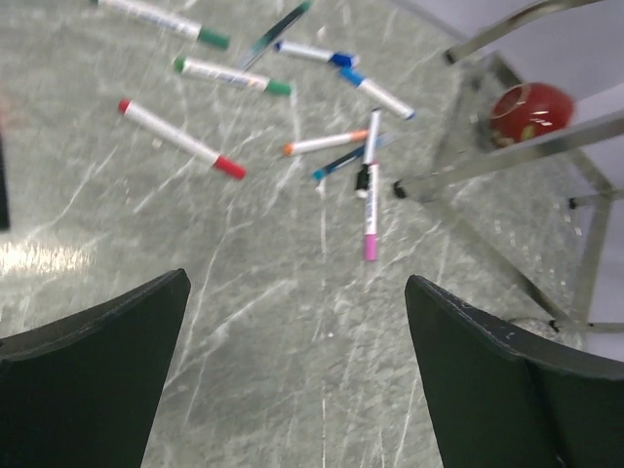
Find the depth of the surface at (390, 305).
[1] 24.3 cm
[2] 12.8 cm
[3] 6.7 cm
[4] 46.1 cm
[4] 46.1 cm

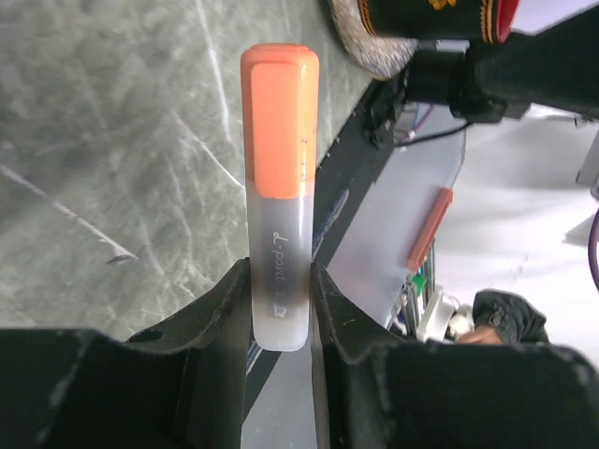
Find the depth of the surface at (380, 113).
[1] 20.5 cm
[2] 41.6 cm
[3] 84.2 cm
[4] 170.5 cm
[2] 41.6 cm

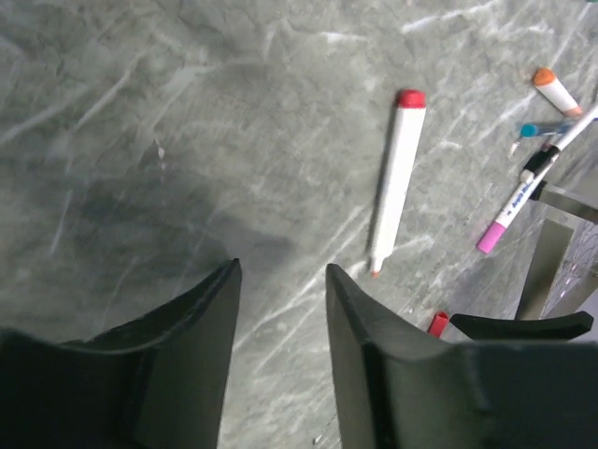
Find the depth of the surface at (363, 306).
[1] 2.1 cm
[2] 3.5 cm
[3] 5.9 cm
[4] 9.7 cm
[4] 9.7 cm

